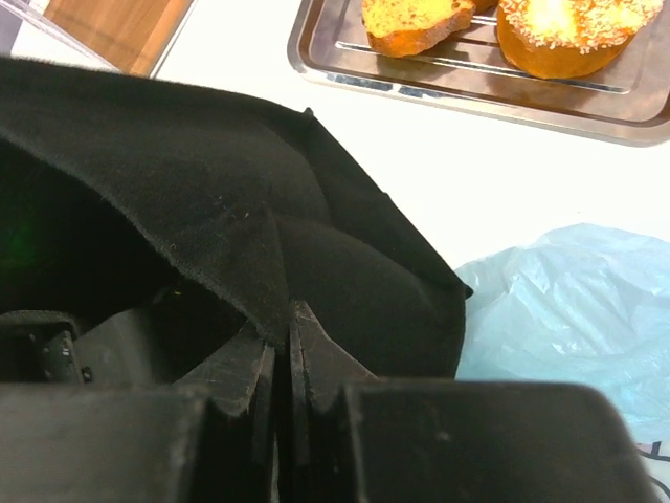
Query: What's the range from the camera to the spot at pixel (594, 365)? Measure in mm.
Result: 299 mm
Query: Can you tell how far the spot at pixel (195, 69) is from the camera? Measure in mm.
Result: 490 mm
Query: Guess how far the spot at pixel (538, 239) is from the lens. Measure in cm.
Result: 38.6 cm
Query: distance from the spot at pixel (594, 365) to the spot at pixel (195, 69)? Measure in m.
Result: 0.460 m
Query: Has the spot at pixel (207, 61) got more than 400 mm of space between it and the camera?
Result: yes
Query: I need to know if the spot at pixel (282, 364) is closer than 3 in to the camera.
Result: no
